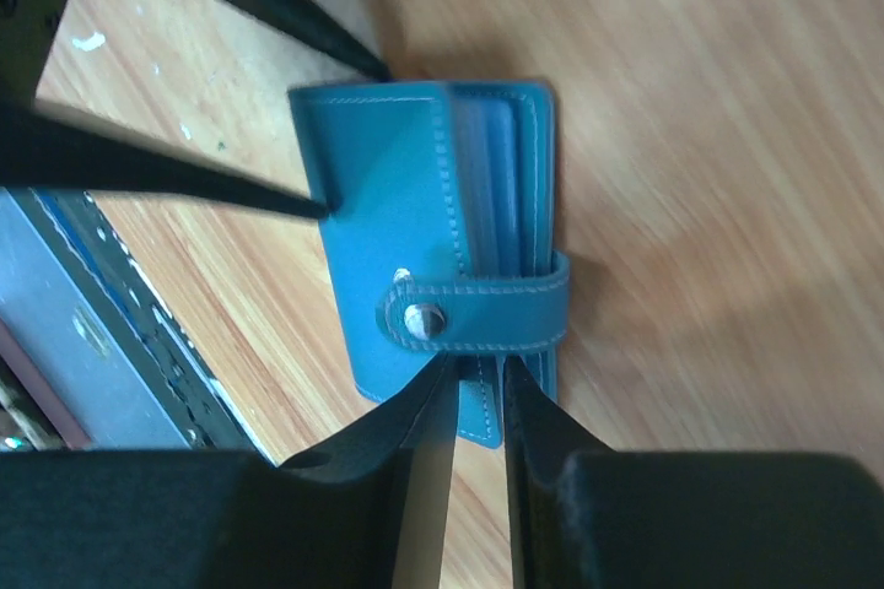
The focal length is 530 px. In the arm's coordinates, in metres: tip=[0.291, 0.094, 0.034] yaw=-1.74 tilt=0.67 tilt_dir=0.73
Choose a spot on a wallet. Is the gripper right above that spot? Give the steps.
Wallet: pixel (429, 152)
Where the gripper would land: (477, 361)
Gap right in the picture: about -0.010 m
Gap up in the picture: about 0.058 m
Picture right, in the arm's axes = (cos(yaw), sin(yaw)) = (cos(-1.74), sin(-1.74)) = (-0.168, -0.986)
Picture up, in the arm's axes = (-sin(yaw), cos(yaw)) = (0.986, -0.168)
Move = gap right * picture right + gap up * picture up = -0.010 * (-0.168, -0.986) + 0.058 * (0.986, -0.168) = (0.059, 0.000) m
Target = tip + move = (0.291, 0.094) + (0.059, 0.000) = (0.350, 0.094) m
Length of the move = sqrt(0.059^2 + 0.000^2) = 0.059 m
Lined up (within 0.02 m)? 0.059 >= 0.02, so no
